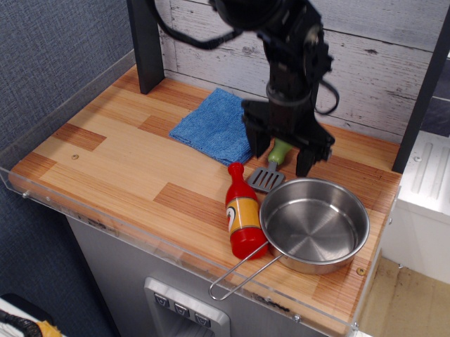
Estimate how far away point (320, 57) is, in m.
0.346
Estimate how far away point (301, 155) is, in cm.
42.2
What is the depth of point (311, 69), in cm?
34.6
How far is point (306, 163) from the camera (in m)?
0.428
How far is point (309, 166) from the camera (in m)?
0.429
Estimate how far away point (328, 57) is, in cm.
35.9
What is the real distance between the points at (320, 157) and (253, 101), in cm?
8.9
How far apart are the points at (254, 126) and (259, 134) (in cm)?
1.3
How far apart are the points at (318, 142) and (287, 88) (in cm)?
6.7
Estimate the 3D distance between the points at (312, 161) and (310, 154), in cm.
1.0
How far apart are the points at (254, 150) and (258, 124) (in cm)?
3.7
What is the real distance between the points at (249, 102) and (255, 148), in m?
0.054
